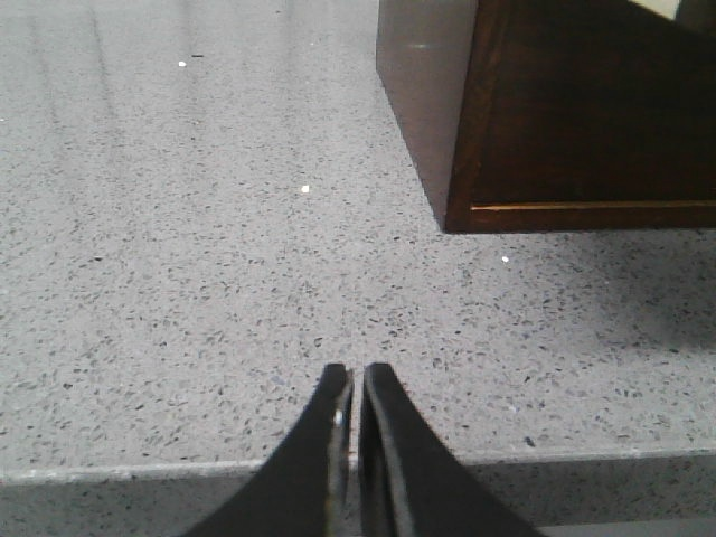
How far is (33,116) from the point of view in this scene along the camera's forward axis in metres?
0.34

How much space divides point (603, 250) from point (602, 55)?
0.272 ft

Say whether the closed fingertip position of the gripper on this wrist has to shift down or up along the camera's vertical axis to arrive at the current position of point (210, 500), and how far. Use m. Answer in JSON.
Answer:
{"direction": "down", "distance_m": 0.039}

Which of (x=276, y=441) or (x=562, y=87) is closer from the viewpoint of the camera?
(x=276, y=441)

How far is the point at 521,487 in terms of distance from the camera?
6.45 inches

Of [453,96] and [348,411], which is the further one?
[453,96]

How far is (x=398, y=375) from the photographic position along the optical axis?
0.18 m

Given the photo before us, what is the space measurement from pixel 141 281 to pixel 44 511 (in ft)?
0.28

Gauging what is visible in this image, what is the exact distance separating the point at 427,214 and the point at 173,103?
0.662ft

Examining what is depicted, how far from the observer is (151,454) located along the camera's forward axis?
15.6 centimetres

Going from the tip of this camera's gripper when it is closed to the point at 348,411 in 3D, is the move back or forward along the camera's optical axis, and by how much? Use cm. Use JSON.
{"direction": "back", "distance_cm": 2.4}

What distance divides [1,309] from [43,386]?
46 mm

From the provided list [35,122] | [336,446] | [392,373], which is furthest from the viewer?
[35,122]

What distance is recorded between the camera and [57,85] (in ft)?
1.26

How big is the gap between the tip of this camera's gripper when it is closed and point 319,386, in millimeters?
22

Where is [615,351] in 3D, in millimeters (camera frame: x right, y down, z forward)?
(90, 37, 195)

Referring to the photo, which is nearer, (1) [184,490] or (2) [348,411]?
(2) [348,411]

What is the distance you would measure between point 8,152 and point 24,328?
15.1 centimetres

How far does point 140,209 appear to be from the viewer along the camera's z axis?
259 mm

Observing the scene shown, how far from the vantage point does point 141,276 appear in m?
0.22

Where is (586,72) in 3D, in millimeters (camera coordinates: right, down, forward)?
(89, -68, 218)

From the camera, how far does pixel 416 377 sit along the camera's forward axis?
0.18 m

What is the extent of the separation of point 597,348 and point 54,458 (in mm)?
175

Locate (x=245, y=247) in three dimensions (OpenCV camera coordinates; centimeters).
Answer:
(-4.9, 0.1, 23.7)

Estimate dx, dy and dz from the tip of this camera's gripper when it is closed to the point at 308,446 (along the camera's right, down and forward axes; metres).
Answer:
(-0.007, -0.004, -0.037)

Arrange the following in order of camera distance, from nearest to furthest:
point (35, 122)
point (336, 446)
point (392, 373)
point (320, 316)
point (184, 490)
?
point (336, 446) → point (392, 373) → point (184, 490) → point (320, 316) → point (35, 122)

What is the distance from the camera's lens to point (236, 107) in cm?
36.4
